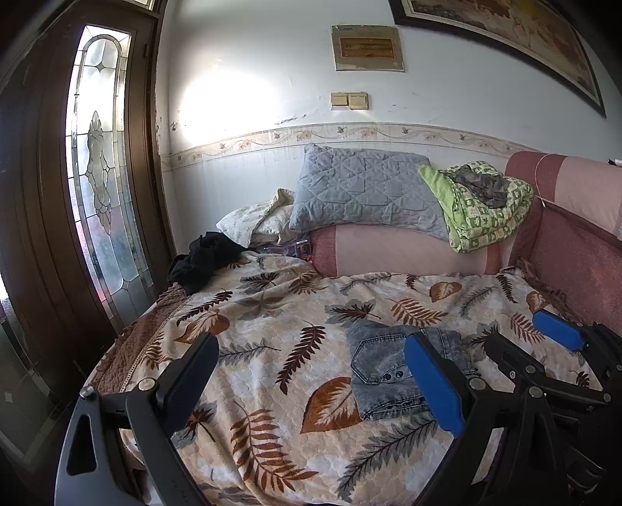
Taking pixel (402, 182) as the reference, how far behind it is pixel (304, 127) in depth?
173 millimetres
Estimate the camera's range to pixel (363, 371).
415 millimetres
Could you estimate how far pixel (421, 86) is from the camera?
795 millimetres
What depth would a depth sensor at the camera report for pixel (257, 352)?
509 millimetres
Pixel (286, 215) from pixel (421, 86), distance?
918 millimetres
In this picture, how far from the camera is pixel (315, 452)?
292 millimetres
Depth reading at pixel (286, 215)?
929 millimetres
